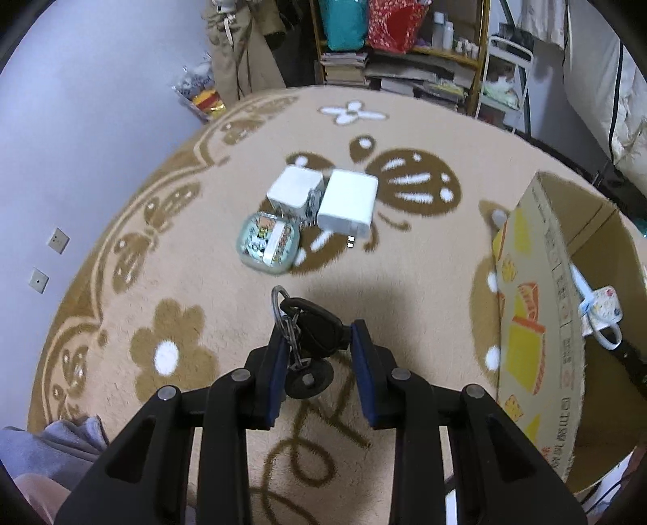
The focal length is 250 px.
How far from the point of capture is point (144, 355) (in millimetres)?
206

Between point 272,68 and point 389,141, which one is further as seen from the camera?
point 272,68

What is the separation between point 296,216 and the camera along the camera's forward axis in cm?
25.8

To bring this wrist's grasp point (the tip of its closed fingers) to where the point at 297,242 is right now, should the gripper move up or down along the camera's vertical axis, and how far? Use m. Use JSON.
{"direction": "up", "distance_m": 0.056}

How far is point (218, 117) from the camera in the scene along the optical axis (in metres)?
0.466

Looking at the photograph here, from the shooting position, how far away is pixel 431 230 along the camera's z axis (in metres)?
0.244

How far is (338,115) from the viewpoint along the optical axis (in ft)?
1.190

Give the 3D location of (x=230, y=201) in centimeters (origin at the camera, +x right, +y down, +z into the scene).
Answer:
(-11.1, -7.7, 28.9)

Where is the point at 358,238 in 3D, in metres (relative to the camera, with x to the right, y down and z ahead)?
(0.039, -0.027, 0.252)

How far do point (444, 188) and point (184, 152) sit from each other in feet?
1.494

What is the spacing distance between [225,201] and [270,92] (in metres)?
0.397

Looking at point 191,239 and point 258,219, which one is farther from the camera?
point 191,239

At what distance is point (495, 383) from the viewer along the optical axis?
0.167 m

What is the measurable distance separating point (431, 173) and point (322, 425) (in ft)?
0.990

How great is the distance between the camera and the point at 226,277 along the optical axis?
0.241 m

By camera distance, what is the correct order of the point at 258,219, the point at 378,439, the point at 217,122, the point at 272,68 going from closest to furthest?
the point at 378,439 → the point at 258,219 → the point at 217,122 → the point at 272,68

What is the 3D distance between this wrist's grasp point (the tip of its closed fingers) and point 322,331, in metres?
0.009

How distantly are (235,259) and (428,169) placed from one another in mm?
257

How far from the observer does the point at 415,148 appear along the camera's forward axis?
30.3 centimetres

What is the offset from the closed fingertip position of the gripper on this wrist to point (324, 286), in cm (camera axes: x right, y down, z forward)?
(0.5, -1.4, 10.0)

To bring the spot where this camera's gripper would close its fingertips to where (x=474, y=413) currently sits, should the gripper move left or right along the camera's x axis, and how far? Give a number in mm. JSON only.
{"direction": "right", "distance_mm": 46}

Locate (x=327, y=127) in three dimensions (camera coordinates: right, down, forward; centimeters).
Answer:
(1.2, -21.1, 34.5)

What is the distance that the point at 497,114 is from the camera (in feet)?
2.808

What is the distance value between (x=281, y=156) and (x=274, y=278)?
0.584 feet

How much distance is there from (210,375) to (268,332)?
7.0 centimetres

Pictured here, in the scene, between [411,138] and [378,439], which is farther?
[411,138]

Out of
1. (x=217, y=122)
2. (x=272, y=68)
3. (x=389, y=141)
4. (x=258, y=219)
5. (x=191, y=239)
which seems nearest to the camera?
(x=258, y=219)
